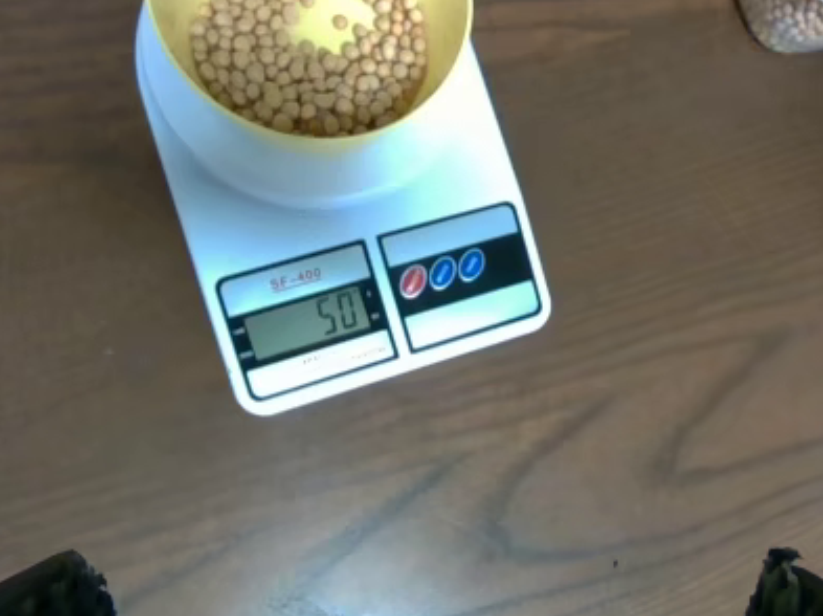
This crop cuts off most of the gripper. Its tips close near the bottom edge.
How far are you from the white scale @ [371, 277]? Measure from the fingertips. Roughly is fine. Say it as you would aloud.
Nine inches
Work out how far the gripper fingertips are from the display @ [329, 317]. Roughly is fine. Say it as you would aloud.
Nine inches
